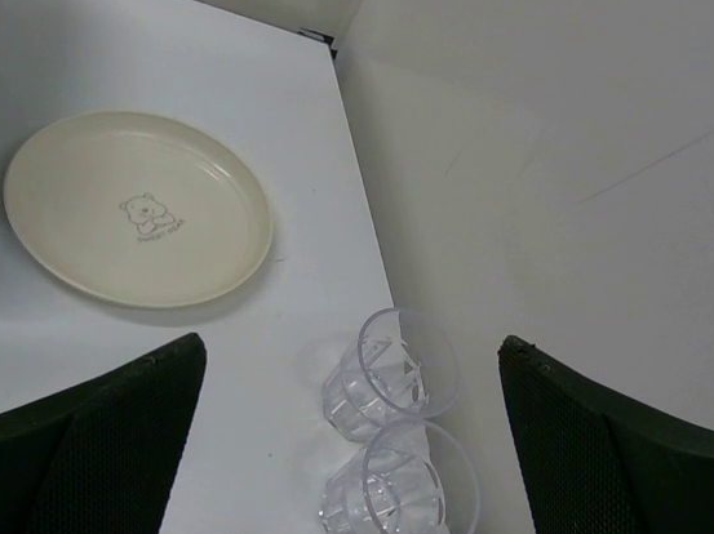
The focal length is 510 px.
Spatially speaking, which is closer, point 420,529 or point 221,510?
point 221,510

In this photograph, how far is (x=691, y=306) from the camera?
270mm

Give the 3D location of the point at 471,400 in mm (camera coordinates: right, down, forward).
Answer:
(97, 113, 421)

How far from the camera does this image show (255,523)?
333mm

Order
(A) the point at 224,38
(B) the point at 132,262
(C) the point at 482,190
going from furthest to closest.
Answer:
(A) the point at 224,38 → (C) the point at 482,190 → (B) the point at 132,262

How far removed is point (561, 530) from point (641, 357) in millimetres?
234

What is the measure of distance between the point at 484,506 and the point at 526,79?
34.1cm

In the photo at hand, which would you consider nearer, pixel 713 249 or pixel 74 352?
pixel 713 249

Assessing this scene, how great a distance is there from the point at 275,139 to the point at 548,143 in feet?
0.98

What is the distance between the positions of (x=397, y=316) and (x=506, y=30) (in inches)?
10.49

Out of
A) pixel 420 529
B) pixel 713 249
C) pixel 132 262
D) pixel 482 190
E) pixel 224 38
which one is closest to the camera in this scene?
pixel 713 249

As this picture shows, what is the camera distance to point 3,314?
0.34m

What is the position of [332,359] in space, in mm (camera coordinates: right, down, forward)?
(-21, 79, 433)

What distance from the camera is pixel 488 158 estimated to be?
0.43 metres

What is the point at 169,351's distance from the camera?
127 mm

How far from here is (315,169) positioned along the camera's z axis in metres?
0.56

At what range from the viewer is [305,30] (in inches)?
28.45

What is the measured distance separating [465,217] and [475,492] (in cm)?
22.8

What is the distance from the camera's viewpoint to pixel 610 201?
0.32 meters

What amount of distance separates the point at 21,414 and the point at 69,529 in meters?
0.02

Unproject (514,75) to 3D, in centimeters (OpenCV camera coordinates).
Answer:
(12.9, -15.6, 41.2)

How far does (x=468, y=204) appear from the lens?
45.1 cm
